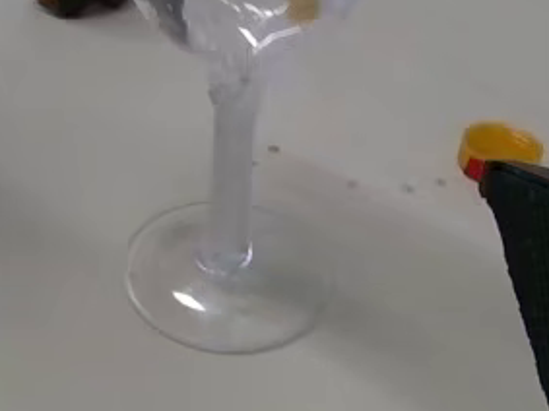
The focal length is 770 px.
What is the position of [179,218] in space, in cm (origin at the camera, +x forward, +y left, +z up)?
(27.4, 3.4, -0.4)

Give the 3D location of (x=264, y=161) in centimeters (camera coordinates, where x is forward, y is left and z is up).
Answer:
(30.4, 0.4, 1.8)

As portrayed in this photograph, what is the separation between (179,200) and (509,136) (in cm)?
13.5

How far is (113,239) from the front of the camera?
26.2 cm

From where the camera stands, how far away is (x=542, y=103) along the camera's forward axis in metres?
0.36

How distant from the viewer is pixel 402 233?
0.926 feet

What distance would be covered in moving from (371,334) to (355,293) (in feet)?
0.05

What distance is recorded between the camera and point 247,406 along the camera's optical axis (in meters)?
0.22

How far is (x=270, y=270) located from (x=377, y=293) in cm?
3.5

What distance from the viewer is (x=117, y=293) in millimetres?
245

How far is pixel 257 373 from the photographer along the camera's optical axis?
0.23m

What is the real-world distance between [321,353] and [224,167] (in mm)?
62

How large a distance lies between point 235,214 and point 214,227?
1.0cm

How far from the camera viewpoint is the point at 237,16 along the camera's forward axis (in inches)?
6.98

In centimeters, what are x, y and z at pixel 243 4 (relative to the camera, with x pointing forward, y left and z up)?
(17.5, 0.7, 4.7)

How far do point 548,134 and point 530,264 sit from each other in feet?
0.84

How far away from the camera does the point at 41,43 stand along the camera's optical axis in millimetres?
362

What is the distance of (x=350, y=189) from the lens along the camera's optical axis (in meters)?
0.30
